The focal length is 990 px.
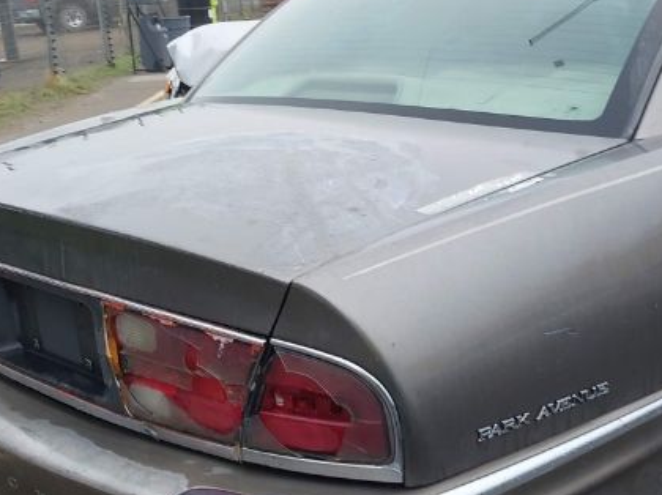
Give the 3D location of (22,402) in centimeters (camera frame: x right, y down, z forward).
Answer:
(-62, 32, 205)

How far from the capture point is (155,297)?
5.62ft

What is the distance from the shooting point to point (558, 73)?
7.31 ft

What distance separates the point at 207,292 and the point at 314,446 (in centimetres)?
31

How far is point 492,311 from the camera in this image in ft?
5.15

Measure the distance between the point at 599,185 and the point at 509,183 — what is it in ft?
0.54

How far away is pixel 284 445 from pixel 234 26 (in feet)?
19.1

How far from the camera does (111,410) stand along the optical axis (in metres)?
1.86

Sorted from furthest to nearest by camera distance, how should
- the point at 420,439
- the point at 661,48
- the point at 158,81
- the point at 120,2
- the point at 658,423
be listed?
the point at 120,2
the point at 158,81
the point at 661,48
the point at 658,423
the point at 420,439

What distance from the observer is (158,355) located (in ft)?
5.69

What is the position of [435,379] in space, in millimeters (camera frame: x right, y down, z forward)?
(161, 202, 1498)

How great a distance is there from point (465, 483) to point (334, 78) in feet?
4.52

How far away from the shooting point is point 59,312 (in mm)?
1974

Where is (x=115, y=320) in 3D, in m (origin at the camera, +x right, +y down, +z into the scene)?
(-0.38, 0.13, 1.80)

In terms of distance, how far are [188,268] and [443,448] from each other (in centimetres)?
51

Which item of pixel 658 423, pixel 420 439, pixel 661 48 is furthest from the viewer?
pixel 661 48

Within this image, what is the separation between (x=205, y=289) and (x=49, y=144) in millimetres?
1045

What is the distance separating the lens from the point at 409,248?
5.24ft

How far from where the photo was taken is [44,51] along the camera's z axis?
46.2 ft

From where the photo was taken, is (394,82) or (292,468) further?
(394,82)

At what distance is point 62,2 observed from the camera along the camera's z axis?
66.3ft

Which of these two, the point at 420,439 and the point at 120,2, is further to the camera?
the point at 120,2

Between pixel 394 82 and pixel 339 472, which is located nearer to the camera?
pixel 339 472
